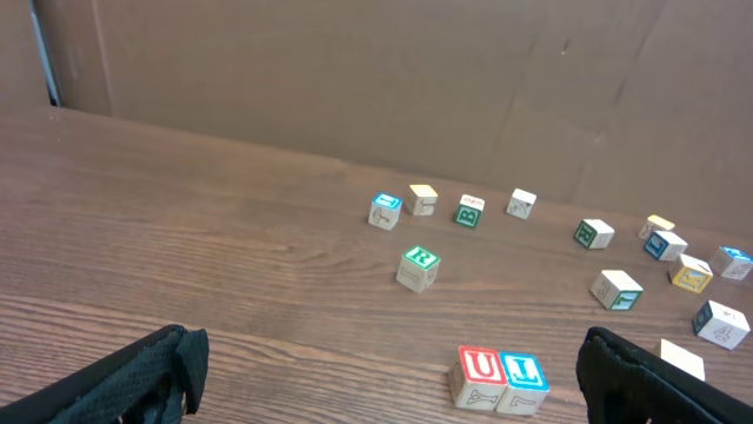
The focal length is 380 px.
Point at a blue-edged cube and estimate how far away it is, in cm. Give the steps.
Pixel: (665, 246)
Edge pixels: (655, 258), (674, 233)
Size in pixels = √((674 - 655)² + (258 - 233)²) = 31 px
True size ≈ 4.1 cm
Distance from the camera = focal length × true size / size in pixels = 380 × 4.1 / 31 = 50.3 cm
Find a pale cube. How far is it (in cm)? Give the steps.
Pixel: (720, 323)
Edge pixels: (713, 342), (729, 308)
Size in pixels = √((729 - 713)² + (342 - 308)²) = 38 px
True size ≈ 3.8 cm
Distance from the camera = focal length × true size / size in pixels = 380 × 3.8 / 38 = 38.0 cm
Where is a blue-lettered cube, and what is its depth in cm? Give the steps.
Pixel: (385, 204)
Edge pixels: (380, 228), (389, 195)
Size in pixels = √((389 - 380)² + (228 - 195)²) = 34 px
True size ≈ 4.1 cm
Distance from the camera = focal length × true size / size in pixels = 380 × 4.1 / 34 = 45.8 cm
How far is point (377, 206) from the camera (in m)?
0.452
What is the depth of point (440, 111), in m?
0.575
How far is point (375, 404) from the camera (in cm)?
26.5
